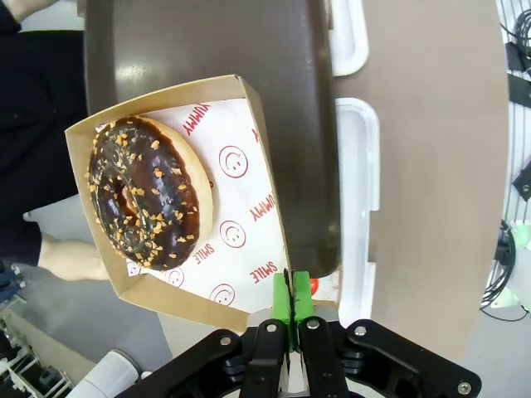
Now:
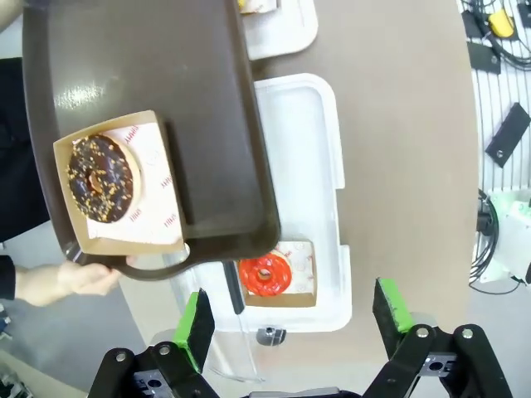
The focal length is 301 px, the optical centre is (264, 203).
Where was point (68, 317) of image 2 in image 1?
[86, 290]
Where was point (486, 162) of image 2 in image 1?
[512, 194]
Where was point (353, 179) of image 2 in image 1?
[386, 202]
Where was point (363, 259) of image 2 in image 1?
[385, 276]
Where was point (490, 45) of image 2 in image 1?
[530, 79]
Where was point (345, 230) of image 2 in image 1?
[374, 249]
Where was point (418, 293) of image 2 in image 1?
[431, 312]
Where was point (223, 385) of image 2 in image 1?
hidden
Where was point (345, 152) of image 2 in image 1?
[382, 177]
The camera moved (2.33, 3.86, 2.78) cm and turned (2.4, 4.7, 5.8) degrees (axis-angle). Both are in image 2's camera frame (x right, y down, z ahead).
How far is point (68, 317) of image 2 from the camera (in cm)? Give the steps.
Match in image 1: (86, 290)
Lens distortion: too large to triangulate
Depth ~ 211.8 cm
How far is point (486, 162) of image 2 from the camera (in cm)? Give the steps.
Match in image 1: (512, 194)
Lens distortion: too large to triangulate
Depth ~ 53.8 cm
